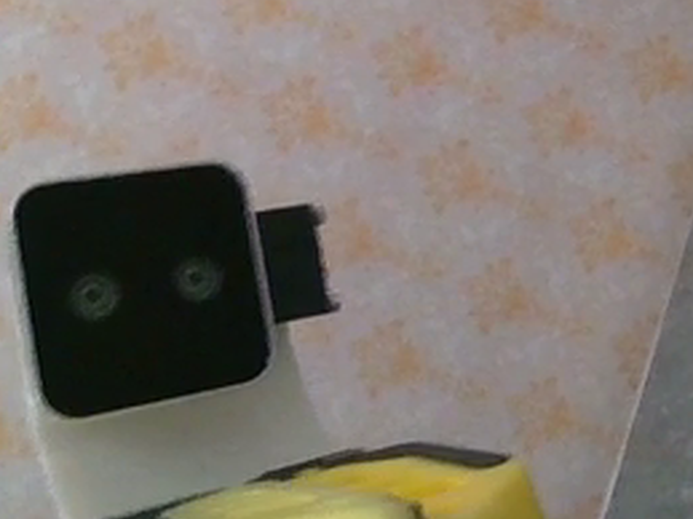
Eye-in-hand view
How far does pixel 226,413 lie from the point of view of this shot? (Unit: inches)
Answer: 8in
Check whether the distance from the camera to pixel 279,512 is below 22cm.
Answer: Yes
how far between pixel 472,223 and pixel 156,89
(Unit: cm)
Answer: 25cm
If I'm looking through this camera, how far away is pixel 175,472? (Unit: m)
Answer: 0.19m
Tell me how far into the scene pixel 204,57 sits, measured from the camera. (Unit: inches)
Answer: 30in
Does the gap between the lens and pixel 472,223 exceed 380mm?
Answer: Yes
